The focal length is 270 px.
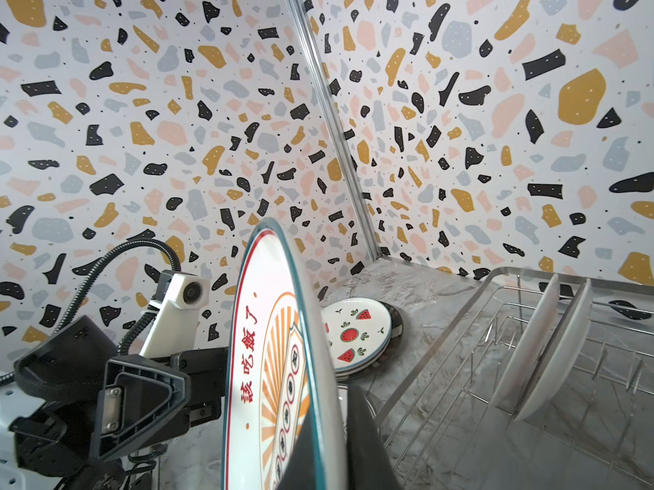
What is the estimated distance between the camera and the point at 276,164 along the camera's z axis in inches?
31.22

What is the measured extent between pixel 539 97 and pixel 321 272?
67.0cm

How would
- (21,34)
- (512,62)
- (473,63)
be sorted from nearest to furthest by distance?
(512,62) → (473,63) → (21,34)

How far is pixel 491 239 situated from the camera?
0.588 m

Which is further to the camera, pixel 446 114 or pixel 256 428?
pixel 446 114

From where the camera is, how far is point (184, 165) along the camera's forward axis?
69.2 centimetres

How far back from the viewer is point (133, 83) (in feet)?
2.061

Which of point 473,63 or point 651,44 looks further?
point 473,63

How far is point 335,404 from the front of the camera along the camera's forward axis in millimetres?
70

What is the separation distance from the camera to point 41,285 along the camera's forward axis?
1.955 feet

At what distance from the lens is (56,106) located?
1.891ft

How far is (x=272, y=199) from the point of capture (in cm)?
79.9

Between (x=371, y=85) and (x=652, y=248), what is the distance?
0.599 metres

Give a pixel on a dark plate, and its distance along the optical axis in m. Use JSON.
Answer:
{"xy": [398, 317], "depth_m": 0.591}

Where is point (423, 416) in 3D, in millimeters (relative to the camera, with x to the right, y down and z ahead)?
(149, 246, 416)

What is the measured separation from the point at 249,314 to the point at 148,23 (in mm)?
747

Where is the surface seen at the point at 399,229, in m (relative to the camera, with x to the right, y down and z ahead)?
(0.223, -0.045, 0.828)

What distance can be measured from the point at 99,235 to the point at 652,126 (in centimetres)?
97.4
